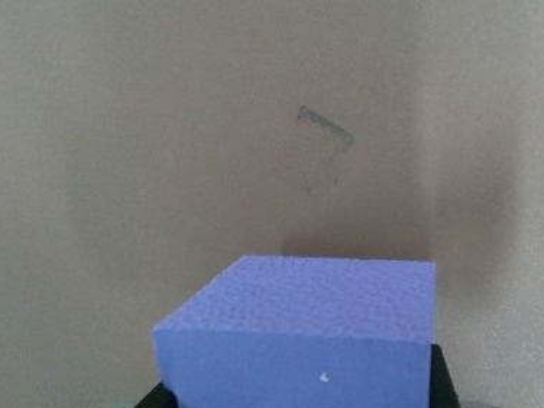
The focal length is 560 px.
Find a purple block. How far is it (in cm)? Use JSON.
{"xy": [294, 362], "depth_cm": 11.3}
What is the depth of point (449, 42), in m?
0.17
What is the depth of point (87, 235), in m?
0.20
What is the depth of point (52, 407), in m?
0.20
